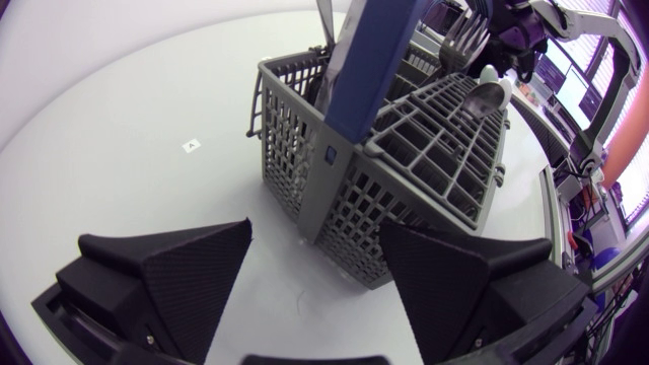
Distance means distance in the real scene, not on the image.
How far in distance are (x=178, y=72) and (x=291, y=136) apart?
0.30 metres

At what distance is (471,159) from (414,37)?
29.06 inches

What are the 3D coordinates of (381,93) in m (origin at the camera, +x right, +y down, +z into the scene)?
(0.023, -0.025, 0.075)

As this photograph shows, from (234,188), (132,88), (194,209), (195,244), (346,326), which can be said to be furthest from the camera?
(132,88)

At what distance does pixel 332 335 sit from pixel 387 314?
0.05 m

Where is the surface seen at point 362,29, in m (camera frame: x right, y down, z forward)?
(0.016, -0.045, 0.066)

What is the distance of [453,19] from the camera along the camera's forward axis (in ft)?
3.25

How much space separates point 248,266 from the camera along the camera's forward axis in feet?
0.54

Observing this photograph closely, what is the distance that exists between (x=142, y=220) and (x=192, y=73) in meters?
0.25

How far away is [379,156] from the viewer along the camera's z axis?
9.1 cm

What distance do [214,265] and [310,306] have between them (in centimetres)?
11.4

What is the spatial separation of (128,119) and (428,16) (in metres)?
1.55

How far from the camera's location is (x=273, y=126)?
147 millimetres

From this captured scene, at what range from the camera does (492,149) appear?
112mm

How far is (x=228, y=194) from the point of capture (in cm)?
20.0

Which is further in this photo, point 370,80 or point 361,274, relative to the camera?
point 361,274

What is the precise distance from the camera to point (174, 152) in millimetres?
214

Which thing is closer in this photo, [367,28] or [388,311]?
[367,28]

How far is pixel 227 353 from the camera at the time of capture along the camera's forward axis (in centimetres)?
11.5

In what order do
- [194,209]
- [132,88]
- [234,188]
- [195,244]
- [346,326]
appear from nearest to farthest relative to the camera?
[195,244]
[346,326]
[194,209]
[234,188]
[132,88]

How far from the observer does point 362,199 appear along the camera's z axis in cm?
11.0

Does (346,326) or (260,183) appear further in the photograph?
(260,183)

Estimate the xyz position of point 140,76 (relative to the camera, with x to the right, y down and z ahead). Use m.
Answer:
(-0.301, -0.154, 0.290)
